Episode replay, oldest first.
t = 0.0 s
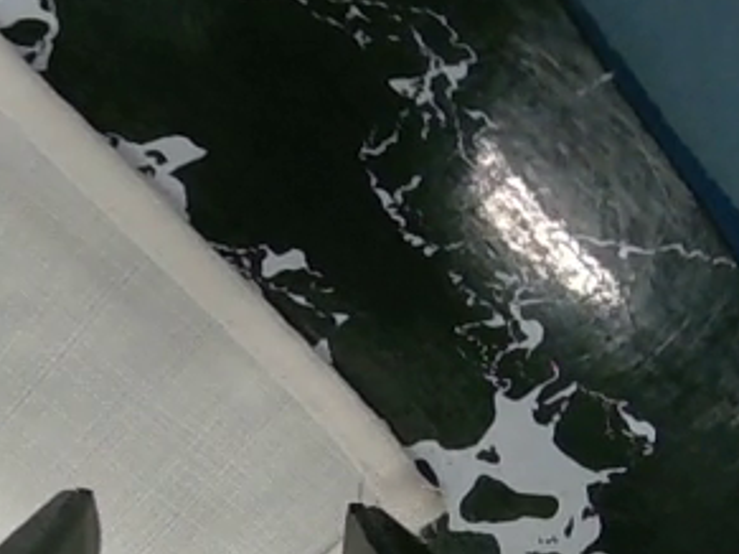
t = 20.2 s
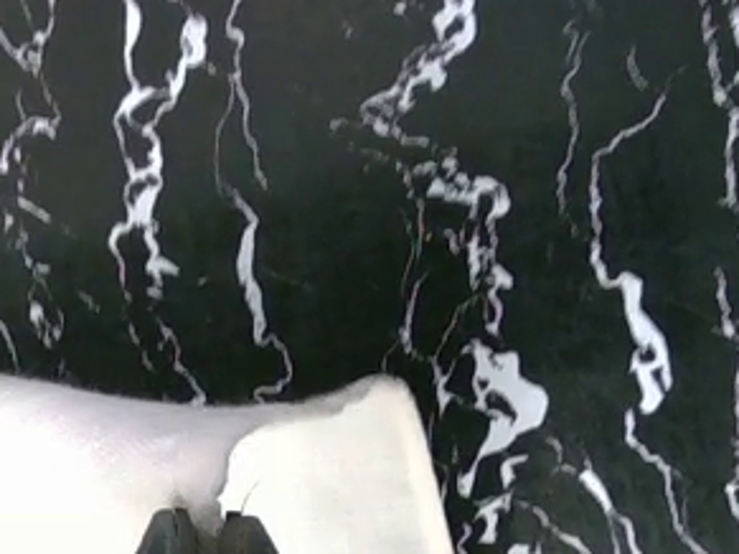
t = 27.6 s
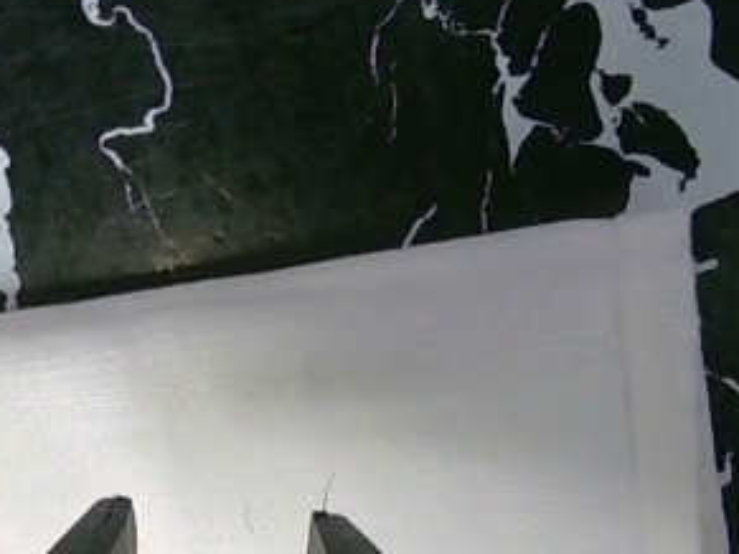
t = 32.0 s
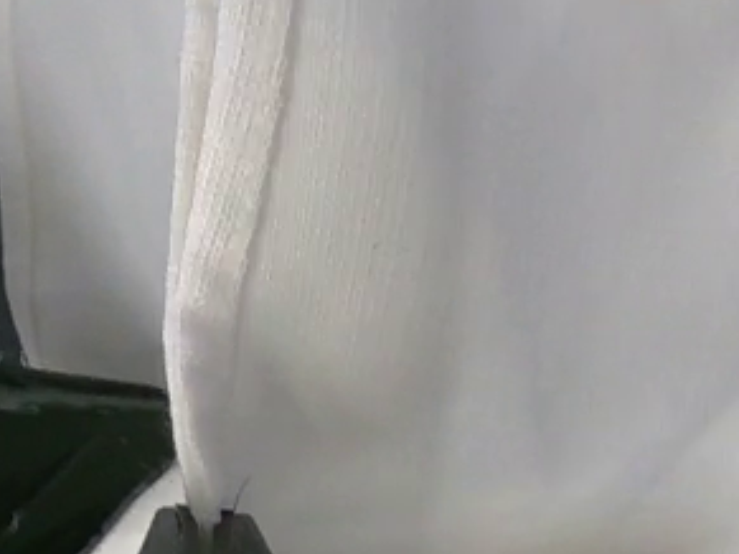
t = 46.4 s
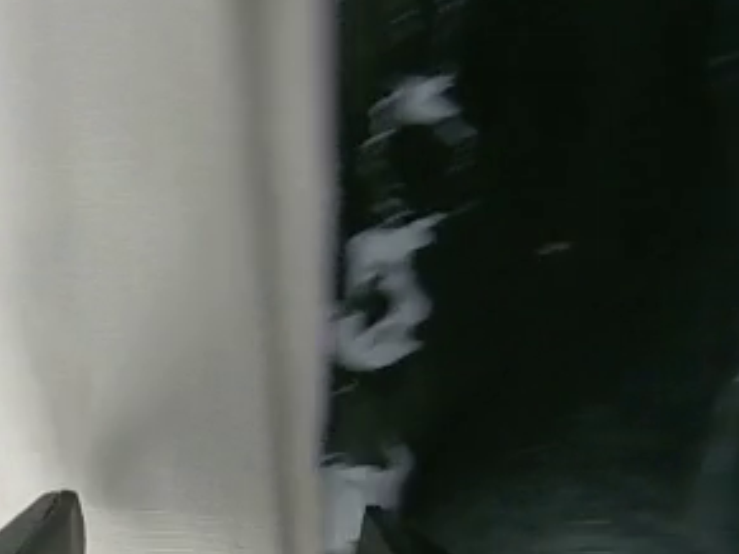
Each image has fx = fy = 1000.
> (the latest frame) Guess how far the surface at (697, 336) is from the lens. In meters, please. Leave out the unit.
0.129
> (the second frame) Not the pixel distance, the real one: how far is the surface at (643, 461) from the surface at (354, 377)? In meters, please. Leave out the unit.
0.112
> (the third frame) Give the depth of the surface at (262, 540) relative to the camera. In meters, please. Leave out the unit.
0.196
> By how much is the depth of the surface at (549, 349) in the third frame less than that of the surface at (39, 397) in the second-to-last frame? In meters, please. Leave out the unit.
0.065
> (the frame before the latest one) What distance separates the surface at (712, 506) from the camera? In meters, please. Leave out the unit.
0.249
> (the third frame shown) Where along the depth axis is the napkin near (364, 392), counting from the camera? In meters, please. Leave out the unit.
0.185
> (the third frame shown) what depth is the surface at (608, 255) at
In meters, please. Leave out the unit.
0.172
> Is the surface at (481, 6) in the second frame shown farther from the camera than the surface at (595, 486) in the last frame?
yes
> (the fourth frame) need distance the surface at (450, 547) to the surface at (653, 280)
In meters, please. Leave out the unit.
0.077
